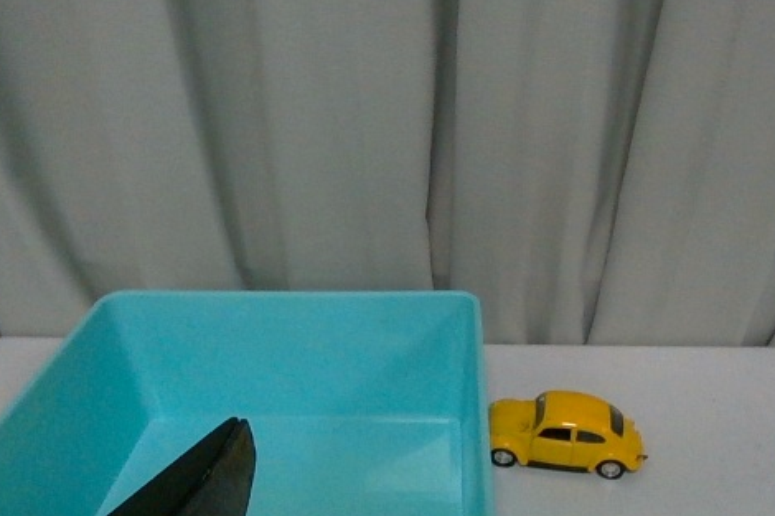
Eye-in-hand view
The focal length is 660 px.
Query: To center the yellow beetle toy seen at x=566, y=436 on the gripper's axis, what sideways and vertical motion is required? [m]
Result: The alignment correction needed for the yellow beetle toy seen at x=566, y=436 in the end effector's frame is 0.065 m right and 0.221 m down.
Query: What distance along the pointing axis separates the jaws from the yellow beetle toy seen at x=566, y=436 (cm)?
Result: Something like 23.5 cm.
